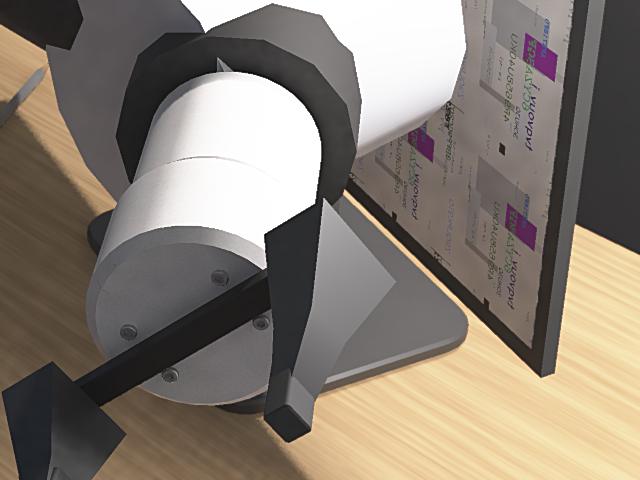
Input: what depth is the spot at pixel <3, 247> at
Tell me briefly.
Output: Roughly 1.038 metres from the viewpoint.
Input: what depth is the spot at pixel <440, 322> at
Tell me briefly.
Output: Roughly 0.967 metres from the viewpoint.
Input: what depth is the spot at pixel <532, 399> at
Tell me briefly.
Output: Roughly 0.926 metres from the viewpoint.
